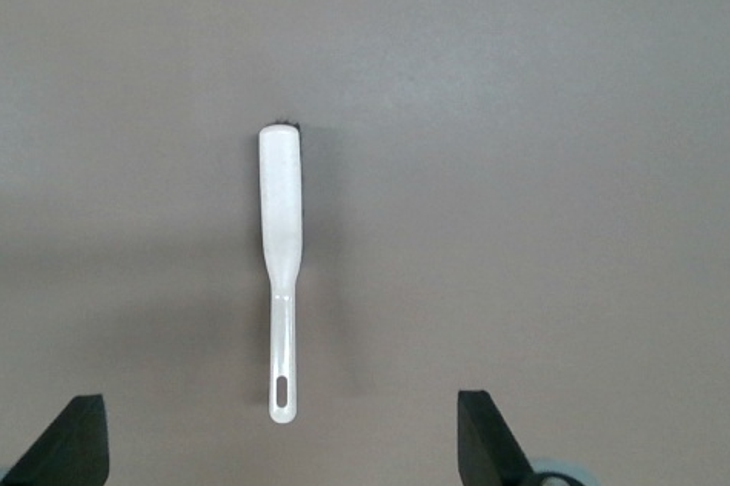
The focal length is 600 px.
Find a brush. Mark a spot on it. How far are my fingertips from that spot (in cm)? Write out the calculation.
Where the fingertips would meet: pixel (282, 402), depth ≈ 16.4 cm
Brush: pixel (282, 229), depth ≈ 57.8 cm
Ahead = object depth − fingertip depth = 57.8 − 16.4 = 41.4 cm
Right of the fingertips ≈ -2.8 cm
Down from the fingertips ≈ -1.7 cm
Total distance = √(ahead² + right² + down²) = √(41.4² + (-2.8)² + (-1.7)²) = 41.5 cm
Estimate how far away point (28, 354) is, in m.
0.637
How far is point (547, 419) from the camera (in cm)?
62.5
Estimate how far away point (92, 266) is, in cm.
62.9
